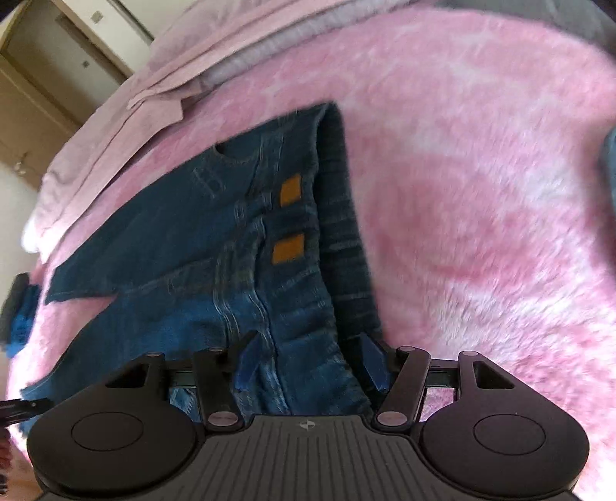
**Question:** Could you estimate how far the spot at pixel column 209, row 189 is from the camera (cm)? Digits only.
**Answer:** 33.6

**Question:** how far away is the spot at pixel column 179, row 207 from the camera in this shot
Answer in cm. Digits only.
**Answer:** 35.8

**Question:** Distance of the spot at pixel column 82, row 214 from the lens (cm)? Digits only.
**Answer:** 73.2

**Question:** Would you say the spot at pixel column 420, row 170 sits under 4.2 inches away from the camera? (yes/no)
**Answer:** No

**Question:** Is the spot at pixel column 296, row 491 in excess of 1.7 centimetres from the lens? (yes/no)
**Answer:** Yes

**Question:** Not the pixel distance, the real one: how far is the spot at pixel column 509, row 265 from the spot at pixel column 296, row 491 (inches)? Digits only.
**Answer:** 7.1

